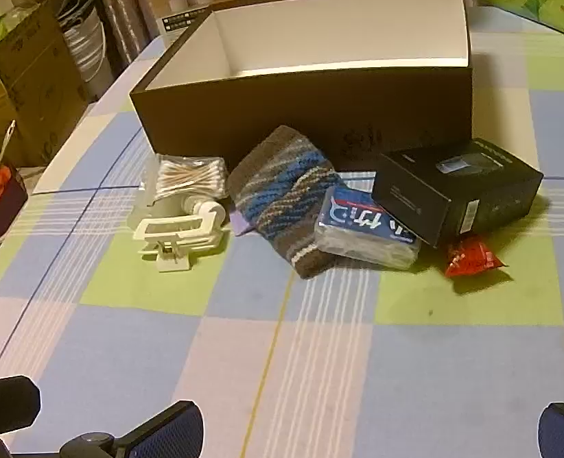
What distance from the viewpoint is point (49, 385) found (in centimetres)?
41.5

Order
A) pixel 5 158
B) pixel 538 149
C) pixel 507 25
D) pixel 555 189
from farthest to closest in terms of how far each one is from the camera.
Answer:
pixel 5 158, pixel 507 25, pixel 538 149, pixel 555 189

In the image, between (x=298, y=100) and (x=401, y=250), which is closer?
(x=401, y=250)

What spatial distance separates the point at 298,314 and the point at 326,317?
24mm

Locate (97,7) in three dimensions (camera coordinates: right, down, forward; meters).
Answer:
(-0.681, -0.791, 1.626)

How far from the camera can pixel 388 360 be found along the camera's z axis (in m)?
0.355

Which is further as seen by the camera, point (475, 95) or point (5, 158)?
point (5, 158)

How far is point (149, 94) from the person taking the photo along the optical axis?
502 mm

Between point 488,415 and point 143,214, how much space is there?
37.0cm

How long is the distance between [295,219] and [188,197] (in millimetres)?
120

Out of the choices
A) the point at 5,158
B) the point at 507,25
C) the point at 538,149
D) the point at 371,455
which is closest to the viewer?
the point at 371,455

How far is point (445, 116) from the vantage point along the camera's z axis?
0.444 m

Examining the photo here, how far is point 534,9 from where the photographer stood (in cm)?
66.9

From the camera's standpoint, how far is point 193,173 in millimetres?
511

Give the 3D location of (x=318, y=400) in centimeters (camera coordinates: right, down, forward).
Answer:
(2.3, 12.0, 34.6)

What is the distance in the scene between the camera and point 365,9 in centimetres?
62.3

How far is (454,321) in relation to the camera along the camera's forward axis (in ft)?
1.194

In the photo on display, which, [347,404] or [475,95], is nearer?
[347,404]

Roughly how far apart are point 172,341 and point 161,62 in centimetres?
32.2

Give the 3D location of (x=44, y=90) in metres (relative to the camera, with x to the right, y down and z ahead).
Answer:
(-0.713, -0.418, 1.371)

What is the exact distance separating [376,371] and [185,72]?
17.21 inches

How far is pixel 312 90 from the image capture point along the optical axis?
0.458 meters

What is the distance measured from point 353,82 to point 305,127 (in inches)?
2.82
